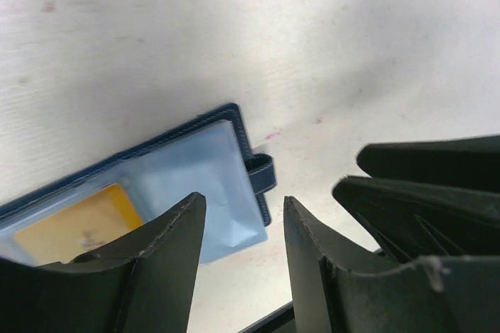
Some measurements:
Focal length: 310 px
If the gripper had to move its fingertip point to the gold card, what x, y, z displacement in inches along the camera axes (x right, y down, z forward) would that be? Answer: [-3.4, 0.6, 0.7]
